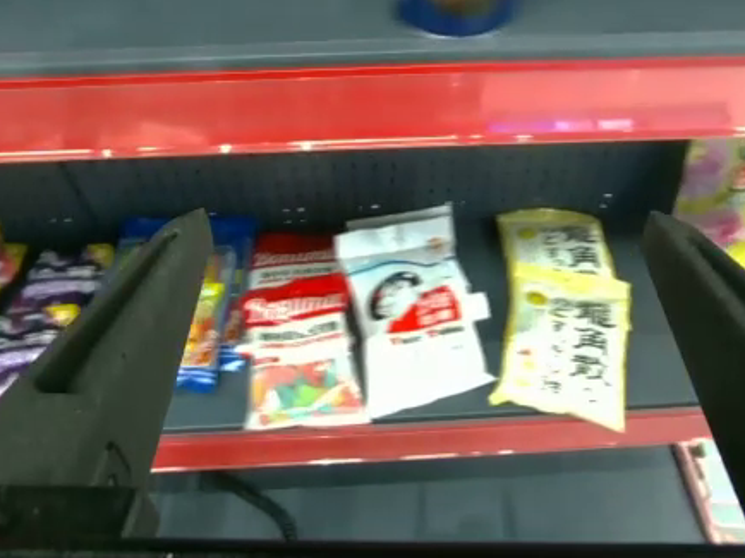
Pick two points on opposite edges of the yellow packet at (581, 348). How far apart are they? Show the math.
Physical size ≈ 12.9 cm
Edges: (506, 335), (626, 357)
Size in pixels = √((626 - 506)² + (357 - 335)²) = 122 px
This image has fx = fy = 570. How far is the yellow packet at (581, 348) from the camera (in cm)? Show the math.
Distance from the camera = focal length × physical size / size in pixels = 570 × 12.9 / 122 = 60.3 cm
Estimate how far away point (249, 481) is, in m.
0.926
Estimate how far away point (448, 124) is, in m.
0.286
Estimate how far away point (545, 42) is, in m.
0.280
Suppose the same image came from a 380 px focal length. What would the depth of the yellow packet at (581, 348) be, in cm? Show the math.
Distance from the camera = focal length × physical size / size in pixels = 380 × 12.9 / 122 = 40.2 cm
